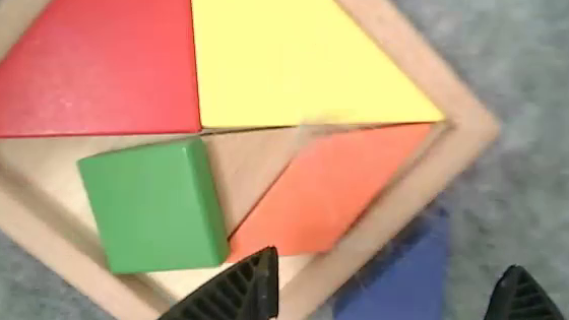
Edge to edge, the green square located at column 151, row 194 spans 1.4 in.
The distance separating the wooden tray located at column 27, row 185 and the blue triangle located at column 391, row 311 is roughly 4.6 in.
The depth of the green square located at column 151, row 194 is 5.1 in.
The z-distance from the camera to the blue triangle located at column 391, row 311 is 5.7 in.
